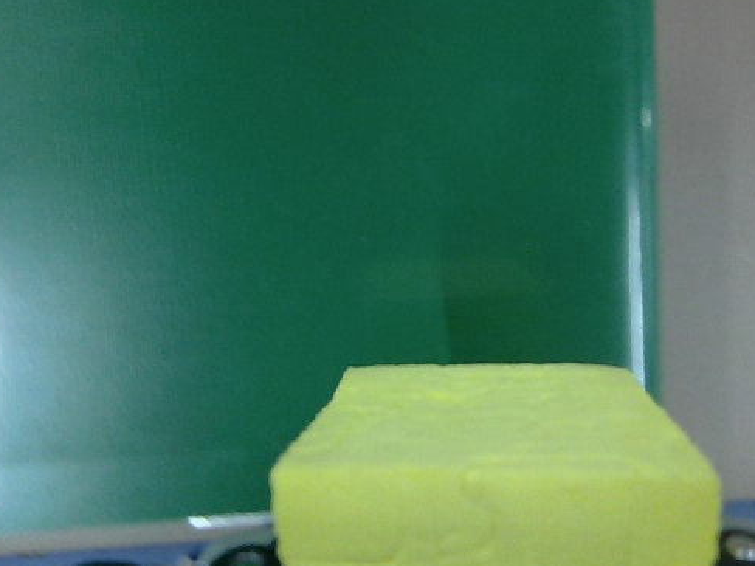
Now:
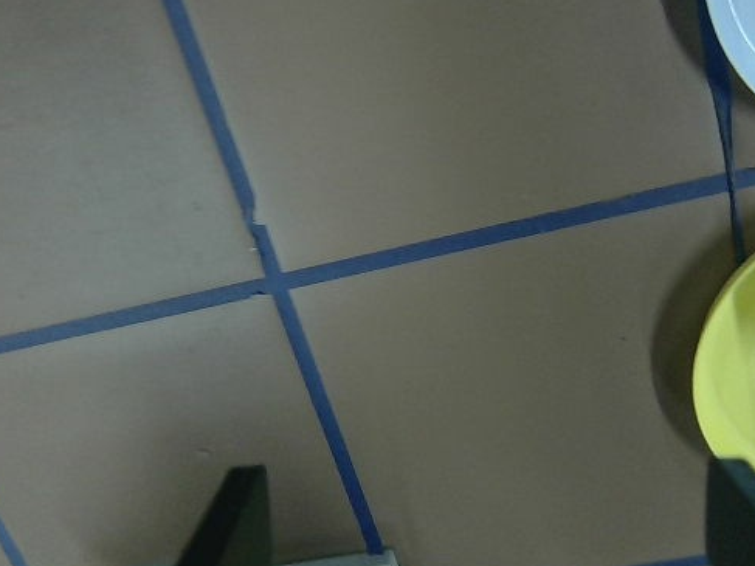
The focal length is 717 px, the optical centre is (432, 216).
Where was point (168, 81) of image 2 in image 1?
out of view
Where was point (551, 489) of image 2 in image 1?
out of view
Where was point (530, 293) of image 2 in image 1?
out of view
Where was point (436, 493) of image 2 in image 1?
out of view
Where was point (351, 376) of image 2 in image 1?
out of view
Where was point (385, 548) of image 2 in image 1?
out of view
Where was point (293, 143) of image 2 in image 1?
out of view
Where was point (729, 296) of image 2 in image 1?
out of view
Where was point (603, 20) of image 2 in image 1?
out of view
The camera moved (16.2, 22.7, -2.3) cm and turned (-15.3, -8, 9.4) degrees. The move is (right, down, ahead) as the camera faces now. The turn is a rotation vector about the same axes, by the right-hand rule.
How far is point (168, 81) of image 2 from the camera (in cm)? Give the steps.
Same point in image 1: out of view, so can't triangulate
Depth ≈ 35.9 cm
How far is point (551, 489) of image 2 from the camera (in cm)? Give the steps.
Same point in image 1: out of view, so can't triangulate
Depth ≈ 43.1 cm
